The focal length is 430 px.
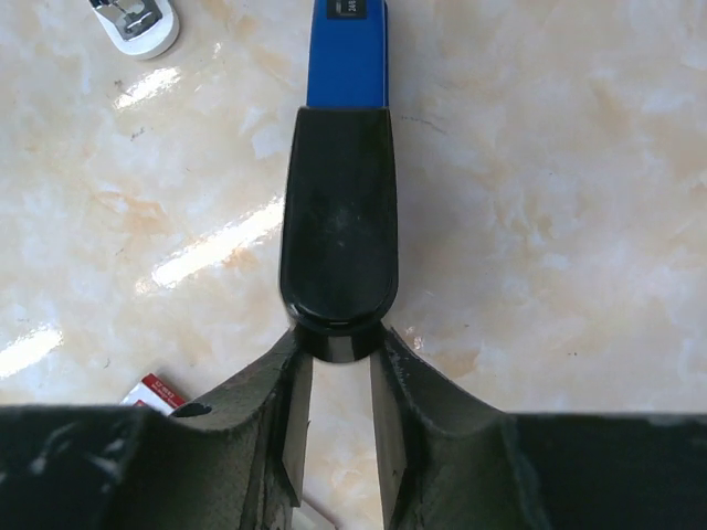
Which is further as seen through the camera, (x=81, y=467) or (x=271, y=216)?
(x=271, y=216)

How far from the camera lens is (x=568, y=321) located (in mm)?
201

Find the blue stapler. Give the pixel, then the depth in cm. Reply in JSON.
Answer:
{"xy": [346, 44], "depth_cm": 14.2}

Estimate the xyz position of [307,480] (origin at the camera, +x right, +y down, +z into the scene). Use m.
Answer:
(-0.023, 0.105, 0.214)

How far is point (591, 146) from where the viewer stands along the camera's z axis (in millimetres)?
192

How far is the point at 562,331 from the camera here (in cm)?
20.2

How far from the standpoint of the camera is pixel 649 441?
0.108 ft

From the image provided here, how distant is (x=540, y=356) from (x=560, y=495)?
0.19 meters

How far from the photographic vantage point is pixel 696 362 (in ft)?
0.66

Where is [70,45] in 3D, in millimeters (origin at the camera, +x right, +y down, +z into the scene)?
(-128, -101, 193)

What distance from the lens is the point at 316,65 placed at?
0.452 feet

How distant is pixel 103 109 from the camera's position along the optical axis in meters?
0.20

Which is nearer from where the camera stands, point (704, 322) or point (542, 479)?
point (542, 479)

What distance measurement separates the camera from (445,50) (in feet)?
0.62

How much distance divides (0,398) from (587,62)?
0.32 meters

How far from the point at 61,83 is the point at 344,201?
0.17m

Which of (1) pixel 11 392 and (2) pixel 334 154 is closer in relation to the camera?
(2) pixel 334 154

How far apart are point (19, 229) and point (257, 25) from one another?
0.15 m
